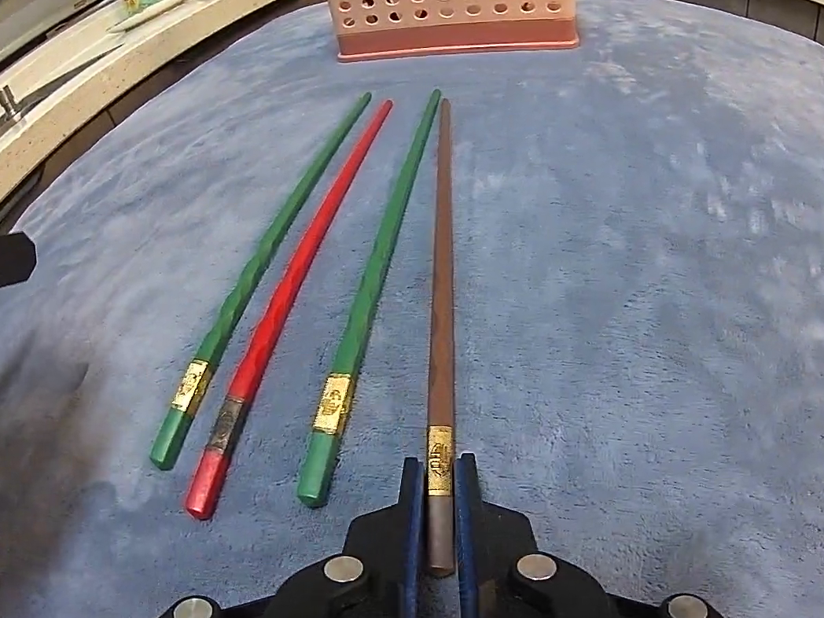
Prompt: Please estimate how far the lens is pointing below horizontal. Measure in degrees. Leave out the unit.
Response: 48

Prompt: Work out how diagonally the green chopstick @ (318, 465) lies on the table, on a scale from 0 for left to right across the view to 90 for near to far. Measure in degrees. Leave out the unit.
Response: 76

